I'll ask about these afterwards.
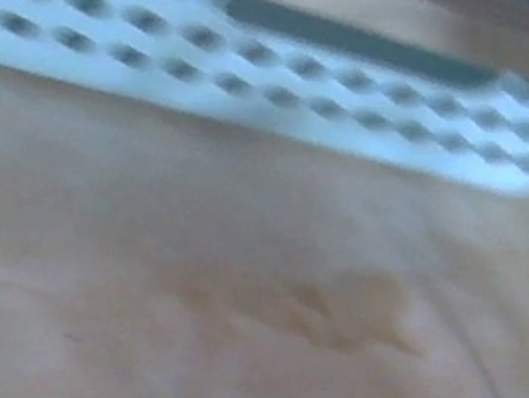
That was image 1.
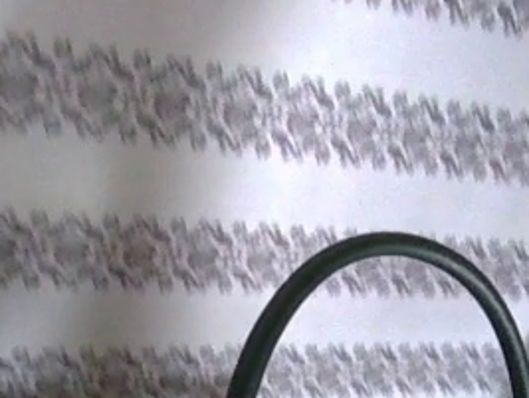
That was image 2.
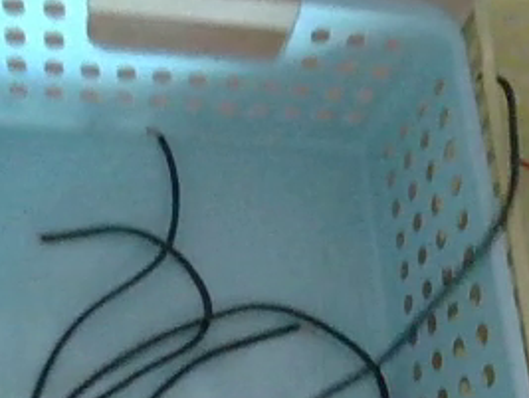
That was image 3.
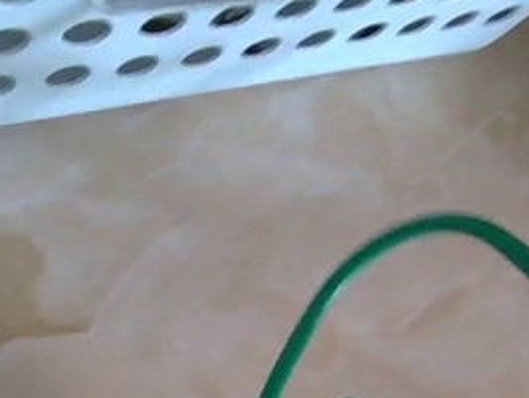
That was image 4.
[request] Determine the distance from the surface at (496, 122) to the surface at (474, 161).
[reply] 1.7 cm
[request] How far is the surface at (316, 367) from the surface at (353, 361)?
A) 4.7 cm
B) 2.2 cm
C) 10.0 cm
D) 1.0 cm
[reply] D)
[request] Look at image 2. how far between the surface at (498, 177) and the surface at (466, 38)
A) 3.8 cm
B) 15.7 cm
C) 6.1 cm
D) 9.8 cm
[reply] B)
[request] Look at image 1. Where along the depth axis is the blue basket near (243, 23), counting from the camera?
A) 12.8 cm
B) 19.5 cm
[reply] B)
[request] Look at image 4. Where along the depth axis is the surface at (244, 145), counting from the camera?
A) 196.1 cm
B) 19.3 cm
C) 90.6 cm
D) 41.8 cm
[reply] B)
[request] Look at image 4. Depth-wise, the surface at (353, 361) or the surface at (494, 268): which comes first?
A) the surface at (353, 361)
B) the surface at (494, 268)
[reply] A)
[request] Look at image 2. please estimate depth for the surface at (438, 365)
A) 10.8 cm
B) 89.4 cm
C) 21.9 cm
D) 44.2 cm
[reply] B)
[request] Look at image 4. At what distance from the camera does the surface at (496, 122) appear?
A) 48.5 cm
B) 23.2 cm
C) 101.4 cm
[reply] B)
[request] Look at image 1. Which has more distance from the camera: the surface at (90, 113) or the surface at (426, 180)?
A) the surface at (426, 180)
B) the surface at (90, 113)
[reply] A)
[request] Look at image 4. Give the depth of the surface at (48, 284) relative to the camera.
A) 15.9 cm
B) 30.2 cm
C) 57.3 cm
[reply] A)
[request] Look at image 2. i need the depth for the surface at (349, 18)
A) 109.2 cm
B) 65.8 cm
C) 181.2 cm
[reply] B)
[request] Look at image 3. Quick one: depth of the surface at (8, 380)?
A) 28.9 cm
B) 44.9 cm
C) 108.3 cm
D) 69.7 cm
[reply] A)
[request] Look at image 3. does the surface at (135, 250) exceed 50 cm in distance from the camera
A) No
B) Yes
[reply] A)
